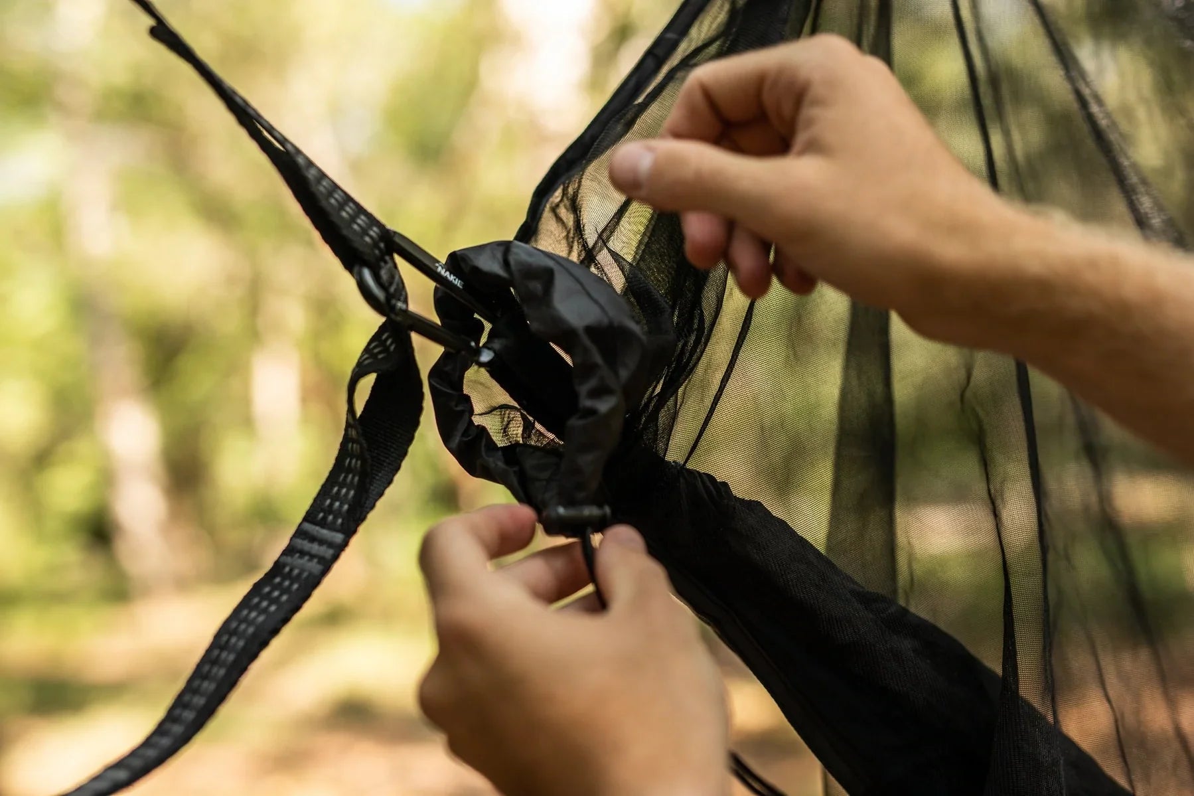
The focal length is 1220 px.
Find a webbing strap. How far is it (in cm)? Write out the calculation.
Location: (298, 555)
Opposite edges: (105, 795), (417, 368)
Size in the image = sqrt((417 - 105)^2 + (795 - 368)^2) = 529 px
Real size ≈ 19.0 cm
Distance = focal length * real size / size in the image = 1220 * 19.0 / 529 = 43.8 cm
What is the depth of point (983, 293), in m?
0.401
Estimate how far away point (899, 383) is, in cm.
53.9
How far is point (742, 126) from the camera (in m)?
0.461
